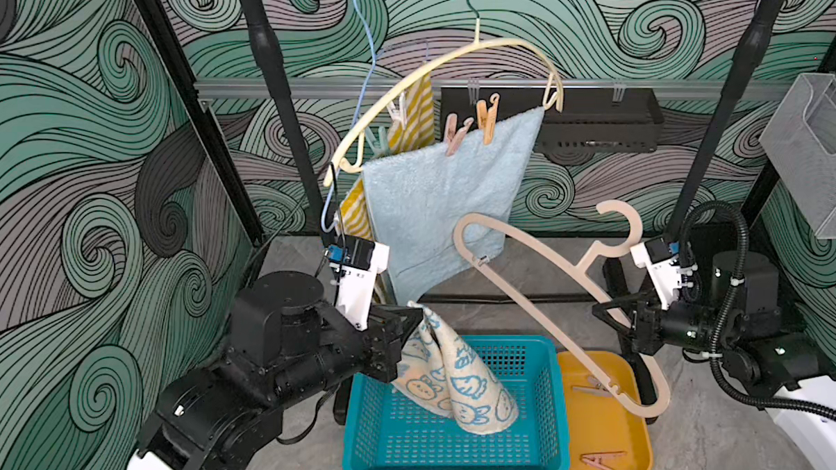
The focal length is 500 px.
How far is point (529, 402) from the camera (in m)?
0.959
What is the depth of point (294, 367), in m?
0.453
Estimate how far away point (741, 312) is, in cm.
56.1
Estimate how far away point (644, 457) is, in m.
0.835
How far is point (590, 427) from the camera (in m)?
0.907
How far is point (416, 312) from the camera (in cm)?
59.0
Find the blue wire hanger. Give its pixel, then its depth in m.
(325, 207), 0.561 m
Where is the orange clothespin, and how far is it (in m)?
(486, 118), 0.670 m
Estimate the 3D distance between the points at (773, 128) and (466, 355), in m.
0.778
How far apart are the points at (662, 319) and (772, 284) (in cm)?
13.1
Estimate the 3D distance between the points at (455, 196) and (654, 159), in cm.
58.3
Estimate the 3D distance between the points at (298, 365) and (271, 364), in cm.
3.9
